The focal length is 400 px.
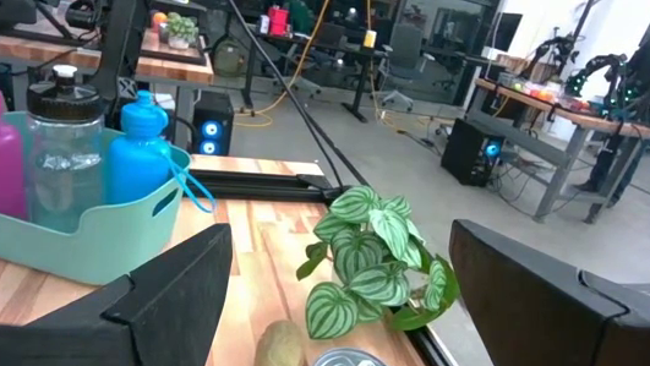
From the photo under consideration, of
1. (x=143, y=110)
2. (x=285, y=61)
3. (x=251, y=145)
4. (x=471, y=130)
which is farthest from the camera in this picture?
(x=285, y=61)

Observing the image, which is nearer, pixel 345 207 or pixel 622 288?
pixel 622 288

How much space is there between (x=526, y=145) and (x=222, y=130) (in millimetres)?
2349

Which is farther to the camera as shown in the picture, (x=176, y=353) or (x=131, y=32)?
(x=131, y=32)

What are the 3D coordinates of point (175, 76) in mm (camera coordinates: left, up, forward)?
(568, 405, 1487)

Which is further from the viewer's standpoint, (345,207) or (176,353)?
(345,207)

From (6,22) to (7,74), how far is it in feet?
4.41

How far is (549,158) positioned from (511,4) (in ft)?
8.41

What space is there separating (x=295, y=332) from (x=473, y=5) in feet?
17.64

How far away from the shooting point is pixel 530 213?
315.2cm

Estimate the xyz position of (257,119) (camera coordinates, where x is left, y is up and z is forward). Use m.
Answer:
(0.640, 0.602, 3.745)

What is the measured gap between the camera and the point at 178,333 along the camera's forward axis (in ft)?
0.23

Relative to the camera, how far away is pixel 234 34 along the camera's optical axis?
4.43m

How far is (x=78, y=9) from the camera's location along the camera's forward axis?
4.175ft

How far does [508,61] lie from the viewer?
11.645ft

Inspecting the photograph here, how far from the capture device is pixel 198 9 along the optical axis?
258.6 cm

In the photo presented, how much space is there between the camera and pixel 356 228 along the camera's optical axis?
46.1 cm

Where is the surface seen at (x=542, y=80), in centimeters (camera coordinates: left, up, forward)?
(-182.5, 86.3, 336.6)

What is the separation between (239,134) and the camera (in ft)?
10.70

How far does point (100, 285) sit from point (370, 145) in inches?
138.69

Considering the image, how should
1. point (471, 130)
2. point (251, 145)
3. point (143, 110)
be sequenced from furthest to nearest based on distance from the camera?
point (471, 130) > point (251, 145) > point (143, 110)

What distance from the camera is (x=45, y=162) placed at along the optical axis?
1.327ft

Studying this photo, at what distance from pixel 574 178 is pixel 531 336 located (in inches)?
160.43
